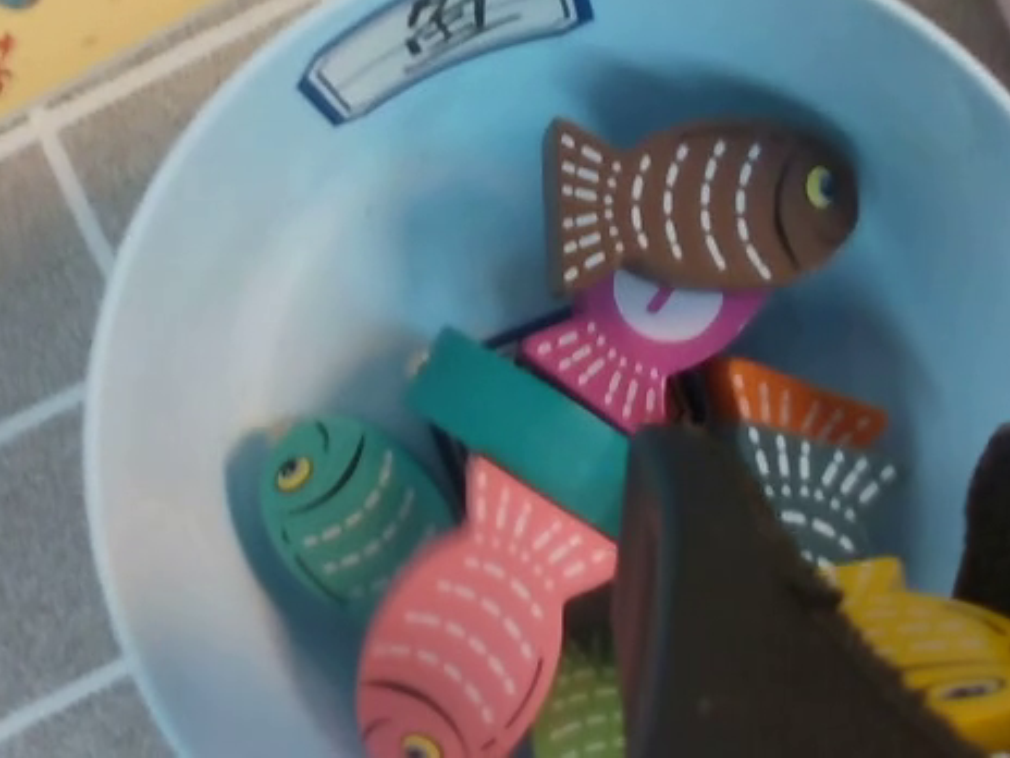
Input: In which direction, leftward or rightward from the camera, would a sideways sweep of the pink fish at (477, 617) bring it into contact with the brown fish at (706, 203)?
1) rightward
2) leftward
Output: 1
Input: Moving the green fish at (336, 508) the greatest distance sideways to touch a side border, which border, left or right, would it touch?
1) right
2) left
Output: 1
Input: To hold on to the brown fish at (706, 203) with a single half-width crop, which side should I cut away, left or right?
1) right
2) left
Output: 2
Input: If you cut the picture in two and binned the half without the green fish at (336, 508), which half, left or right, did you bin?
1) right
2) left
Output: 1
